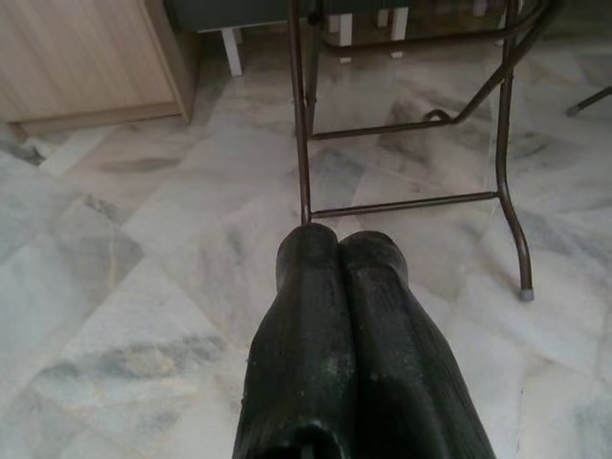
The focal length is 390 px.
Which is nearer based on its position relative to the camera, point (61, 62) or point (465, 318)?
point (465, 318)

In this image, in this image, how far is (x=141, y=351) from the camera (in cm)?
80.0

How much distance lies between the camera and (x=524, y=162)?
1035 mm

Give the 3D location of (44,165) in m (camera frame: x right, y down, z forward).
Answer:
(-0.796, -0.191, 1.179)

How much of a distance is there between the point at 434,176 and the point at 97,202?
914mm

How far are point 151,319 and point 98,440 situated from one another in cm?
23.5

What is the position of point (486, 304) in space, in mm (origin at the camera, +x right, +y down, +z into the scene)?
(370, 157, 804)

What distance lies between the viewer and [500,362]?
73.4 cm

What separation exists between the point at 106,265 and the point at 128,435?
40.1cm

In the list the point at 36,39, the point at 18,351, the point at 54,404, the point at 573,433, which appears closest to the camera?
the point at 573,433

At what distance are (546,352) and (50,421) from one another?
0.948m

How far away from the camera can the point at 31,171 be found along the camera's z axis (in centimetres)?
116.8

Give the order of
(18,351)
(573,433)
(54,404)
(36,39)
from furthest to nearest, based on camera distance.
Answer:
(36,39) > (18,351) > (54,404) > (573,433)

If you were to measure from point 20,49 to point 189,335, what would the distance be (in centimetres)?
87.8

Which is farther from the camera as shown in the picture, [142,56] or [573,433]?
[142,56]

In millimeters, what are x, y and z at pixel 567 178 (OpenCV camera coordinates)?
(663, -129, 987)

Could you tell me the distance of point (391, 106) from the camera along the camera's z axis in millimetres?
1217

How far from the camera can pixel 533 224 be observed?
2.999ft

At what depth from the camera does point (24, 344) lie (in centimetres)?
83.2

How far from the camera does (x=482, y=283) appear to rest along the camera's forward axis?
83.2 cm

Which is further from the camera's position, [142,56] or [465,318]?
[142,56]

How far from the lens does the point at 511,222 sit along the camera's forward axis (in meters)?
0.795

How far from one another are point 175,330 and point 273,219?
0.344 metres
